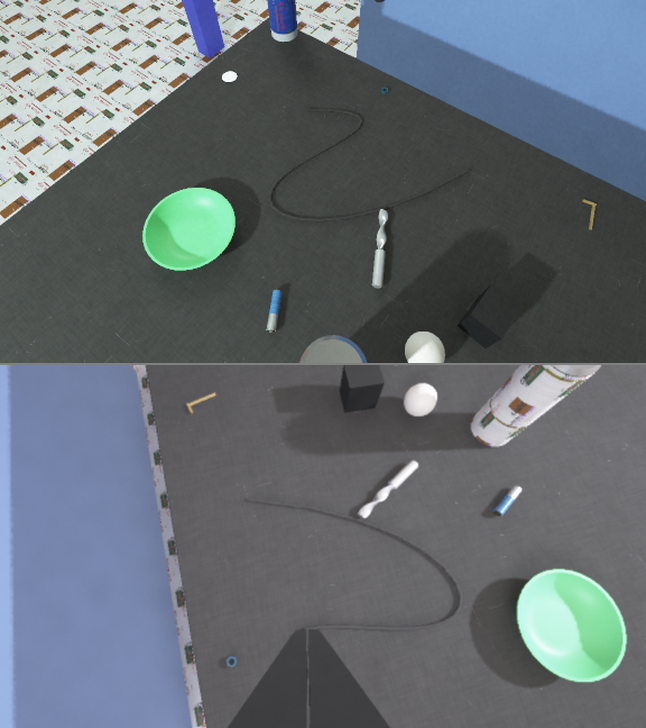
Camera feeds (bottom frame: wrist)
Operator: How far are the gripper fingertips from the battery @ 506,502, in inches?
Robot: That's about 13.4 inches.
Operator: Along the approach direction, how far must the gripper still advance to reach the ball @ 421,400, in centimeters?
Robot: 28.0 centimeters forward.
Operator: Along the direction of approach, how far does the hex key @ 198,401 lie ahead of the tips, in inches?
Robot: Around 12.5 inches forward.
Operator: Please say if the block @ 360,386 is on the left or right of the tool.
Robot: Right for the block @ 360,386.
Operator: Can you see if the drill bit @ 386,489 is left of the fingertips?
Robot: no
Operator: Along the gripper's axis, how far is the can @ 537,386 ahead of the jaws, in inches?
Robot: It's 7.9 inches.
